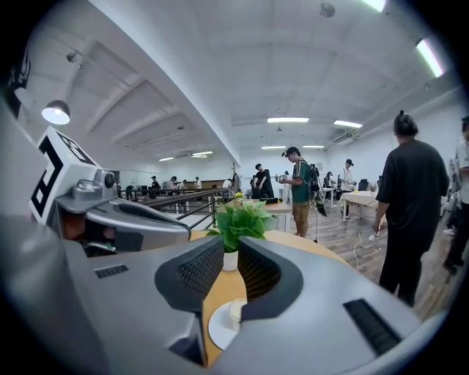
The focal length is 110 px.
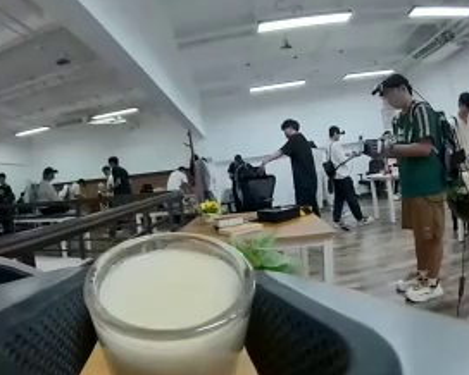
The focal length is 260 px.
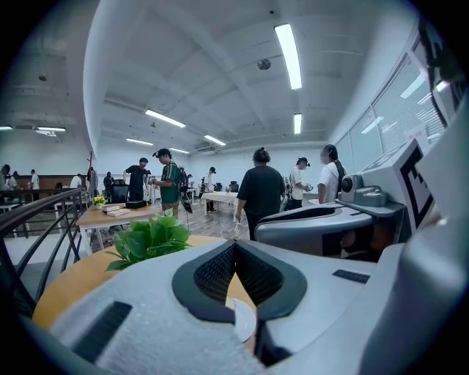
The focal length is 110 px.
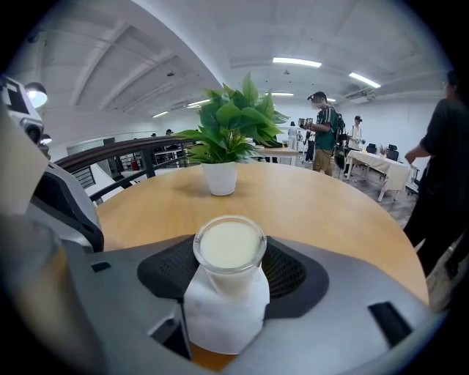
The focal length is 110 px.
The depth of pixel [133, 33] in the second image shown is 1.88 m.
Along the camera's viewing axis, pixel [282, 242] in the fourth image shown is 0.07 m out.
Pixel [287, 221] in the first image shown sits 1.29 m from the camera.
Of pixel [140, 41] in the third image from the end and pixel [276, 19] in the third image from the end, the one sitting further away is pixel [276, 19] in the third image from the end.
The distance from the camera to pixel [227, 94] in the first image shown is 2.56 m.
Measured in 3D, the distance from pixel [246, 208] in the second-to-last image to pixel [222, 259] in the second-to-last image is 1.22 m.
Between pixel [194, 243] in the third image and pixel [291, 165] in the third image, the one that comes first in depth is pixel [194, 243] in the third image.
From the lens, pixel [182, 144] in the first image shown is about 5.21 m away.
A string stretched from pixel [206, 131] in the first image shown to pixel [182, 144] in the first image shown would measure 3.90 m.
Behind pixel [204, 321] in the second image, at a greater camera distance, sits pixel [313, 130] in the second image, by 5.94 m.
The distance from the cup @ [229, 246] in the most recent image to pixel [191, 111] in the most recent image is 6.21 m.
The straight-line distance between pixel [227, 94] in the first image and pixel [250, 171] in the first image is 3.79 m.
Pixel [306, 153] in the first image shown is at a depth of 5.27 m.
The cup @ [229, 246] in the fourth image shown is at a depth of 0.08 m.
